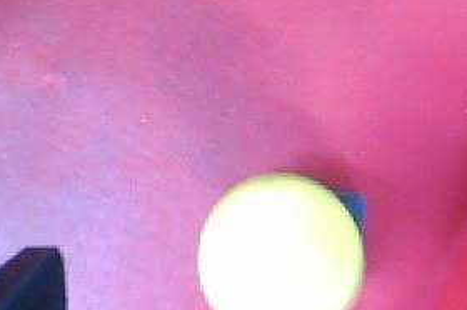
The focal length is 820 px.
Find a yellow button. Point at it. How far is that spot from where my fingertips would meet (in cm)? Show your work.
Where the fingertips would meet: at (310, 304), depth ≈ 12.0 cm
Yellow button: at (282, 257), depth ≈ 19.6 cm
Ahead = object depth - fingertip depth = 19.6 - 12.0 = 7.6 cm
Right of the fingertips ≈ -0.6 cm
Down from the fingertips ≈ 0.8 cm
Total distance = √(ahead² + right² + down²) = √(7.6² + (-0.6)² + 0.8²) = 7.7 cm
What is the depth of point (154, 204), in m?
0.272
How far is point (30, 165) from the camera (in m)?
0.275
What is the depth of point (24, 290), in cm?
10.0
